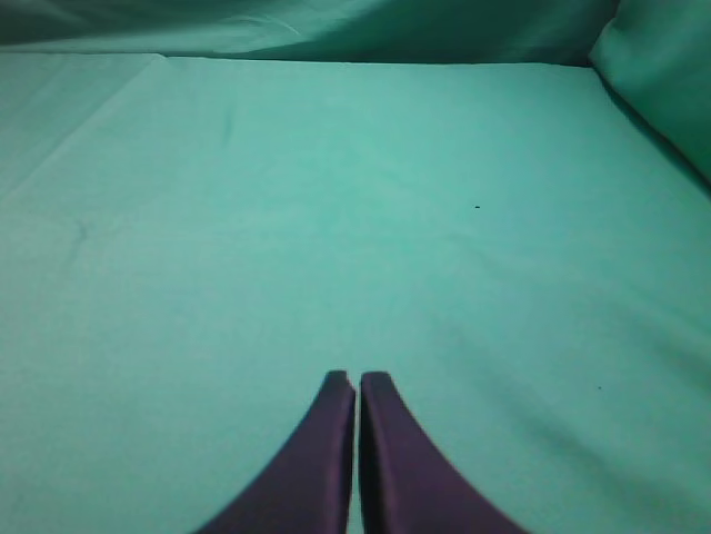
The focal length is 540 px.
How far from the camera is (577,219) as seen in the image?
15.62 inches

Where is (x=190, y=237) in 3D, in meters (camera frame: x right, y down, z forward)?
(-0.118, -0.007, 0.384)

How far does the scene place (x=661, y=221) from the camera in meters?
0.393

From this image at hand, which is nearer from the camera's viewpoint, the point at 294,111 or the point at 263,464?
the point at 263,464

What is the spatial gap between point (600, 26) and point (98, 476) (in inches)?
26.24

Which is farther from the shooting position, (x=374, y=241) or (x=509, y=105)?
(x=509, y=105)

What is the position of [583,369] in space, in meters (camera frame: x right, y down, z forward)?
(0.121, 0.066, 0.293)

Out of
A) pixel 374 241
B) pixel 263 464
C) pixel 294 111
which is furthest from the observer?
pixel 294 111

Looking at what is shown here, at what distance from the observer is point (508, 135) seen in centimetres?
49.7

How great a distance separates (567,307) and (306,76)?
1.322ft

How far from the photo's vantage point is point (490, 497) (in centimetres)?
24.1

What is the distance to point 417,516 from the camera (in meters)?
0.067

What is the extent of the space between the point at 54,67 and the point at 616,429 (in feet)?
2.185

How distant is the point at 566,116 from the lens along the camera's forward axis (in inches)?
20.71

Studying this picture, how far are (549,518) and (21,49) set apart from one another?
762mm

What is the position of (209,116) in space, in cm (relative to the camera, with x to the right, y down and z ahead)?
(-14.4, -12.7, 53.1)

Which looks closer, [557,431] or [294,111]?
[557,431]

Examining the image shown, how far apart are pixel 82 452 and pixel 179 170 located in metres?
0.253

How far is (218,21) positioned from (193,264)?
16.85 inches

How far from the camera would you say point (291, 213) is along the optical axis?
405 millimetres

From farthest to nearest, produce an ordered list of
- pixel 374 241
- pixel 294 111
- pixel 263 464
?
pixel 294 111 → pixel 374 241 → pixel 263 464

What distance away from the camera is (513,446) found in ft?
0.851

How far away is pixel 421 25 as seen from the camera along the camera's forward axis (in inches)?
26.03
